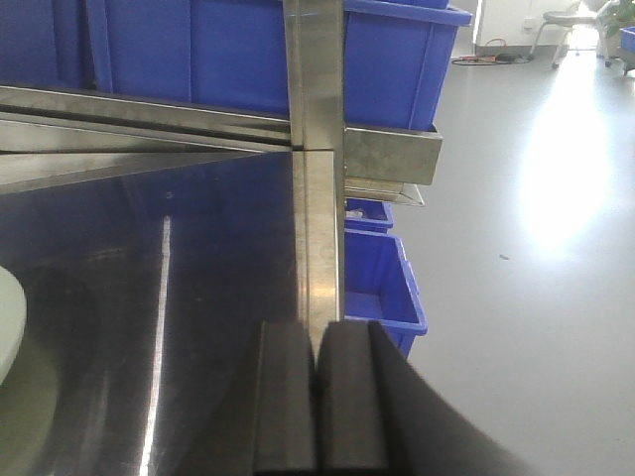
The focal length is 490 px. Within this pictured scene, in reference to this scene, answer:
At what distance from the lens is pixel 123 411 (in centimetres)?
27.8

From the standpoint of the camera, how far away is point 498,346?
1305mm

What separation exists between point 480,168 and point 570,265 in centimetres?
81.7

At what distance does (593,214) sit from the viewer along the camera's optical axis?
6.310 feet

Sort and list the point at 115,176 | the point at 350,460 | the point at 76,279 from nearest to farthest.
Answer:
1. the point at 350,460
2. the point at 76,279
3. the point at 115,176

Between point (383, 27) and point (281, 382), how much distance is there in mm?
568

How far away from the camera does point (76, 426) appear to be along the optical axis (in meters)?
0.272

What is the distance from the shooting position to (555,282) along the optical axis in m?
1.550

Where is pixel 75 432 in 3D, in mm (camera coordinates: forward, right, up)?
(270, -132, -116)

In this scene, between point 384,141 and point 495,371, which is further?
point 495,371

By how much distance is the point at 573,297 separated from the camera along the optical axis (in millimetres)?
1483

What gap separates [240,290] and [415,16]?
400 mm

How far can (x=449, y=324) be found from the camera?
1.380 meters

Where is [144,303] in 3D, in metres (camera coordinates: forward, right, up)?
(0.343, -0.120, -0.058)

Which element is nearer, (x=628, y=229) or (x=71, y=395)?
(x=71, y=395)

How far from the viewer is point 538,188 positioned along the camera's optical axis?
2125mm

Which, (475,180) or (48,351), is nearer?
(48,351)

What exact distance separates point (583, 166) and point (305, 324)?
94.34 inches

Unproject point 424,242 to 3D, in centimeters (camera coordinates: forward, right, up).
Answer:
(176.3, 39.0, -7.5)

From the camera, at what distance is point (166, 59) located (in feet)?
2.000

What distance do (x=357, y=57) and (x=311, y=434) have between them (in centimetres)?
57.8

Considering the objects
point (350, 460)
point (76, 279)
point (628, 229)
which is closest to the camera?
point (350, 460)
